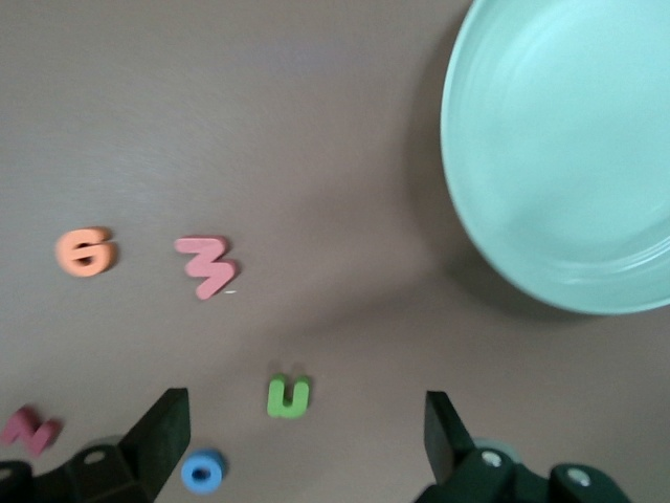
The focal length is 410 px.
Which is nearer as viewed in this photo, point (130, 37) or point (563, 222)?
point (130, 37)

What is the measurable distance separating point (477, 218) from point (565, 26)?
0.106 meters

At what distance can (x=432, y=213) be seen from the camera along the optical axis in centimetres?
22.4

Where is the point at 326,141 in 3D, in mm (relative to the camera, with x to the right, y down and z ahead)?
(-6, -59, 214)

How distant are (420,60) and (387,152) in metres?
0.049

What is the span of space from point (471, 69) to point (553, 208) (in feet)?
0.285

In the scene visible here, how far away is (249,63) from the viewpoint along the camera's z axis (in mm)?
205

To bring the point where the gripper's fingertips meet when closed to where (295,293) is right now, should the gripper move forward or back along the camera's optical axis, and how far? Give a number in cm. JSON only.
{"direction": "forward", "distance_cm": 6.7}

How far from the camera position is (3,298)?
225 millimetres

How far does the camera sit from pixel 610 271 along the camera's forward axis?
0.227 m

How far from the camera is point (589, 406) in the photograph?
0.254 metres

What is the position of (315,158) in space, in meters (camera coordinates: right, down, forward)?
(-0.012, -0.050, 0.216)

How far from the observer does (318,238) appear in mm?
225

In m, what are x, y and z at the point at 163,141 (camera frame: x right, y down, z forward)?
(-0.091, -0.058, 0.211)

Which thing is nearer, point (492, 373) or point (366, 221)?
point (366, 221)

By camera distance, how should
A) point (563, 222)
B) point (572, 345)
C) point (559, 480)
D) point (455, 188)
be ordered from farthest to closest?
point (572, 345), point (563, 222), point (455, 188), point (559, 480)

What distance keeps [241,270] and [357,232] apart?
68mm

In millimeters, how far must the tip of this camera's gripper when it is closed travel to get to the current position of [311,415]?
93

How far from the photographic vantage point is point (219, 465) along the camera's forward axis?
0.245 metres

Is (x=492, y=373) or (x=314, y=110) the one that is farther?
(x=492, y=373)

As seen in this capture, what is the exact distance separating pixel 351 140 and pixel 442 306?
0.352 feet

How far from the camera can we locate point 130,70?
0.668 ft

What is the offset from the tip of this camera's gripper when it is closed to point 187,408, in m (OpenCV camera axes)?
(-0.046, -0.001, -0.012)

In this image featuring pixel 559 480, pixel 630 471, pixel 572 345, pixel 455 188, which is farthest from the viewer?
pixel 630 471

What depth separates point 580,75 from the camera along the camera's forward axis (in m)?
0.208

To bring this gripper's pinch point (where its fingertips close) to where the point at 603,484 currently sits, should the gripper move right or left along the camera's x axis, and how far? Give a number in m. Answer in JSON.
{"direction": "right", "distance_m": 0.073}

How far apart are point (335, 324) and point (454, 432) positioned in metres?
0.123
